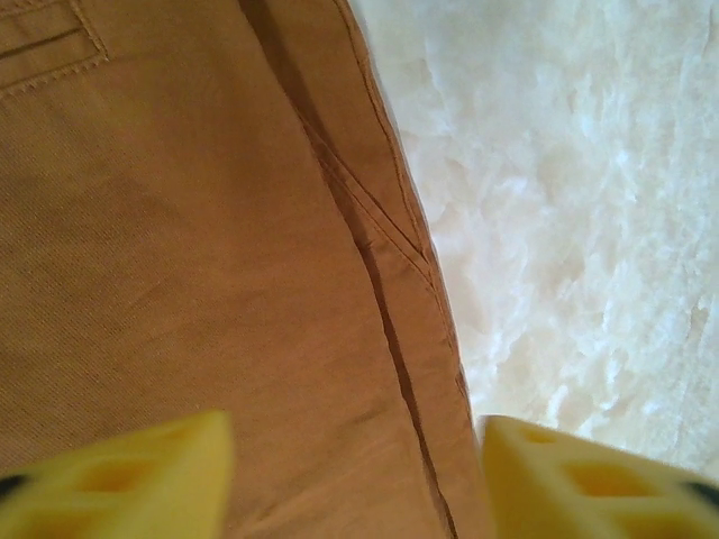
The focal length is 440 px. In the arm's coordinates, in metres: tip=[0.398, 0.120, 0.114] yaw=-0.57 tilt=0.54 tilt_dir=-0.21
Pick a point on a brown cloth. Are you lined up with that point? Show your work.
Brown cloth: pixel (216, 246)
Spot straight below the gripper: (239, 306)
Gap right in the picture: about -0.007 m
Gap up in the picture: about 0.024 m
Picture right, in the arm's axes = (cos(yaw), sin(yaw)) = (cos(-0.57), sin(-0.57)) = (0.842, -0.540)
Picture up, in the arm's axes = (-sin(yaw), cos(yaw)) = (0.540, 0.842)
Move = gap right * picture right + gap up * picture up = -0.007 * (0.842, -0.540) + 0.024 * (0.540, 0.842) = (0.007, 0.024) m
New position = tip + move = (0.398, 0.120) + (0.007, 0.024) = (0.405, 0.144) m
Length of the move = sqrt(0.007^2 + 0.024^2) = 0.025 m
Lined up (within 0.02 m)? 0.025 >= 0.02, so no
